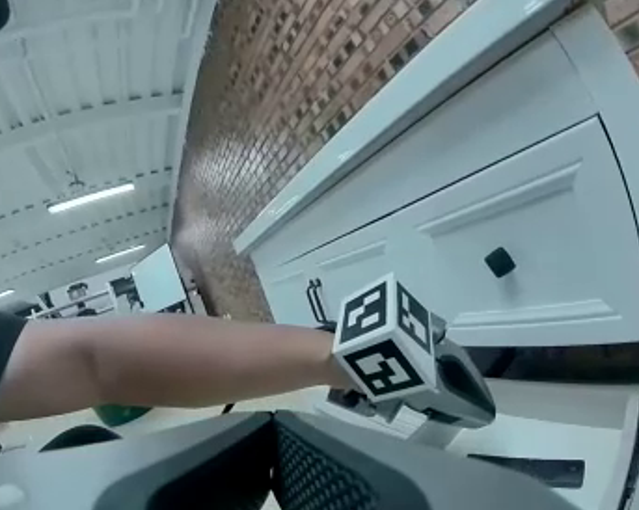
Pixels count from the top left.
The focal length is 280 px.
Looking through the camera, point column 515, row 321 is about 32.0 centimeters away.
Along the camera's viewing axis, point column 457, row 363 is 27.1 centimeters out.
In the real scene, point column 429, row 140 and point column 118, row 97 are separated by 318.3 centimeters, point to point.
